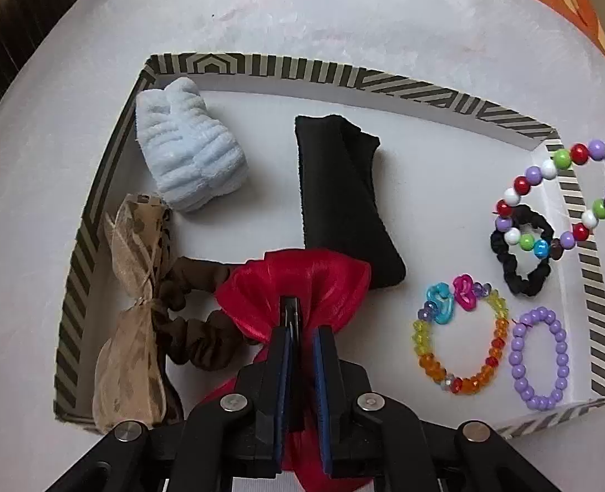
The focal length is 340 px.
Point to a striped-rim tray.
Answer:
(597,320)

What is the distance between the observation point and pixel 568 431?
0.561 feet

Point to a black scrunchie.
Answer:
(525, 258)

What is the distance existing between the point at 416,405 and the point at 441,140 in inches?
7.38

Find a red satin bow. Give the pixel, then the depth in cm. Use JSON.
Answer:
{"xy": [292, 287], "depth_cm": 13.8}

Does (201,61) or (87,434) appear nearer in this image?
(87,434)

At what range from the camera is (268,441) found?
0.227ft

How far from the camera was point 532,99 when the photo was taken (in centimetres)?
28.0

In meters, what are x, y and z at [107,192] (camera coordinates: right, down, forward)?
(-0.106, -0.029, 0.162)

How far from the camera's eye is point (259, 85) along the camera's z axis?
0.221 meters

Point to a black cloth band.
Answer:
[342, 197]

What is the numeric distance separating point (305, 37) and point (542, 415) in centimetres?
34.4

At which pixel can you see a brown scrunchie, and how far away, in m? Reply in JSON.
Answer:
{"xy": [192, 342], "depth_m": 0.138}

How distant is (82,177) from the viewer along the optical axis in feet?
0.626

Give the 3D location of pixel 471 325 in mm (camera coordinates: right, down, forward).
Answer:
(105, 49, 189)

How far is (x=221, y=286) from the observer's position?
0.149m

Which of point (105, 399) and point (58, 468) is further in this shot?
point (58, 468)

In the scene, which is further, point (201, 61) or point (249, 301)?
point (201, 61)

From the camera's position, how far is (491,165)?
238mm

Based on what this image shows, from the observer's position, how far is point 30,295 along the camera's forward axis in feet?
0.523

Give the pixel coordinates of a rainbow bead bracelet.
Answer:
(464, 364)

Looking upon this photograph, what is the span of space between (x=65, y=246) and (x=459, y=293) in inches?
9.59

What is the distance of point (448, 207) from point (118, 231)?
0.660ft
